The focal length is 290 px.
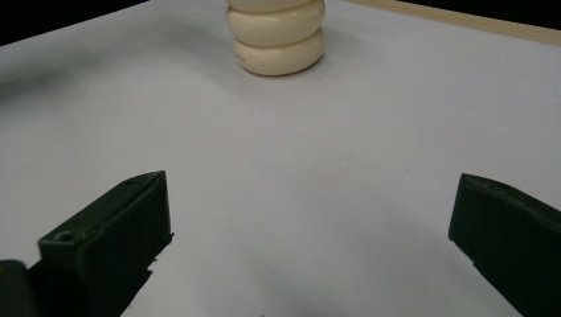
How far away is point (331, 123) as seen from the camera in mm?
244

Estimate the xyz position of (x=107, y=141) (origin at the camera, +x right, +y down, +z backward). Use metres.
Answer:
(-0.158, -0.015, -0.263)

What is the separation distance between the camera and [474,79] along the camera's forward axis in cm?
26.4

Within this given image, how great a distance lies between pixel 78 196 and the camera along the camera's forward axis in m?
0.220

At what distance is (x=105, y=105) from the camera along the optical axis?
30.8 cm

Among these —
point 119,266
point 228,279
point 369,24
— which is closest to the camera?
point 119,266

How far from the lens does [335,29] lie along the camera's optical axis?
37.1 cm

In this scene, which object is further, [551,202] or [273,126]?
[273,126]

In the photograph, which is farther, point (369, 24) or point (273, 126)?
point (369, 24)

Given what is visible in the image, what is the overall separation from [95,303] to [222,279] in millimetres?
111

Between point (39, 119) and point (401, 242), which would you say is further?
point (39, 119)

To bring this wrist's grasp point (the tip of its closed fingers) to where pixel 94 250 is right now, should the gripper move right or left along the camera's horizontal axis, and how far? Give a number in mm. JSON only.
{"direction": "left", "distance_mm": 46}

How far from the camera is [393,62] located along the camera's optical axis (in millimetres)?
301

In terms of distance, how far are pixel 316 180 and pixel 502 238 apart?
13.8 centimetres

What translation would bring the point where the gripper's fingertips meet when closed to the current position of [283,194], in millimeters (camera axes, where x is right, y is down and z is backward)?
(-6, 19, -86)

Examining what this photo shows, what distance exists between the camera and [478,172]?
0.627 feet

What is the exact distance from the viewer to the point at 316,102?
0.267 metres

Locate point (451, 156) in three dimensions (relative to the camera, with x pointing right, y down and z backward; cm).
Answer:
(12.2, -0.1, -20.4)

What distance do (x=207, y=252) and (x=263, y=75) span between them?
20.2 cm

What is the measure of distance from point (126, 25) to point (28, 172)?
13.02 inches

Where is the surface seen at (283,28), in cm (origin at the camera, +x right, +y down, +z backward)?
(0.3, -12.1, -26.8)

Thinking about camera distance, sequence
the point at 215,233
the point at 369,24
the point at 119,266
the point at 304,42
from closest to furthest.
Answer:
the point at 119,266 < the point at 215,233 < the point at 304,42 < the point at 369,24

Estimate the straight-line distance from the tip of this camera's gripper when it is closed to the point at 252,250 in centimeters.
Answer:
8.2

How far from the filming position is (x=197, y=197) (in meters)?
0.206

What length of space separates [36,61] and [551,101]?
0.604m

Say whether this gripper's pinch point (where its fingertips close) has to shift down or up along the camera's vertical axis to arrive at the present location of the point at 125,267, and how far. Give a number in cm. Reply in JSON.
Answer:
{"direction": "down", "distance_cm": 1.9}

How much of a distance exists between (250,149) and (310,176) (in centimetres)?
5.6
